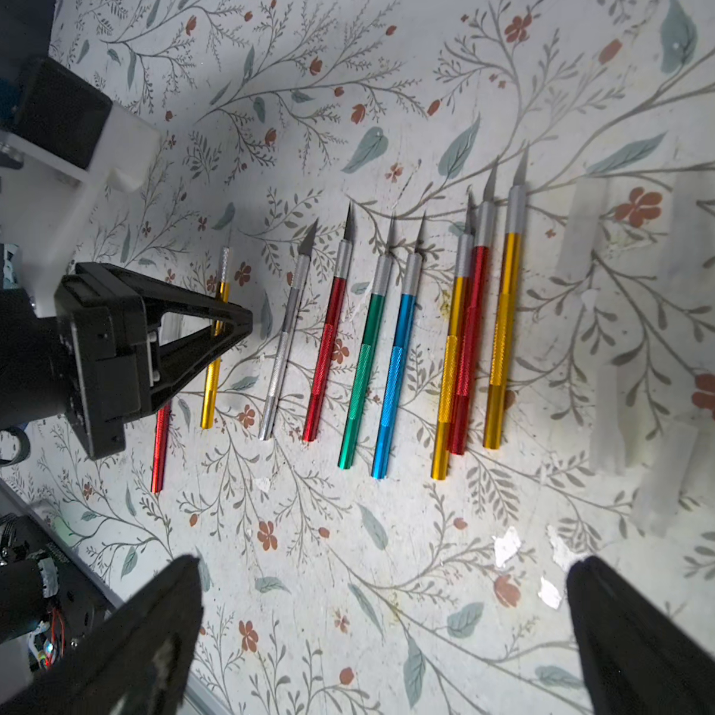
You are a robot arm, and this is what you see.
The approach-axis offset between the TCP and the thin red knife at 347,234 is 18.1 centimeters.
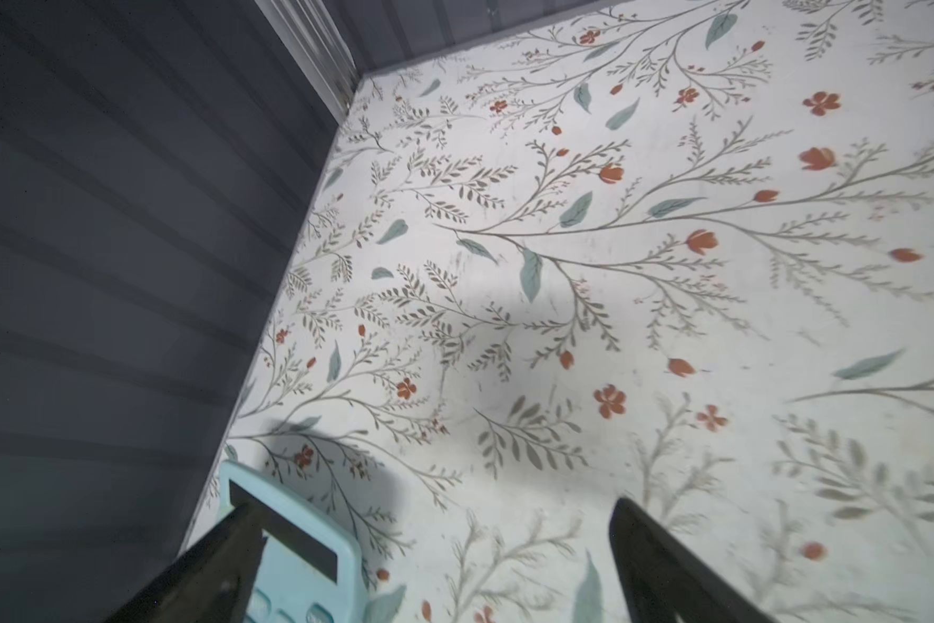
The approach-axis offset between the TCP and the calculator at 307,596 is 4.6 centimeters.
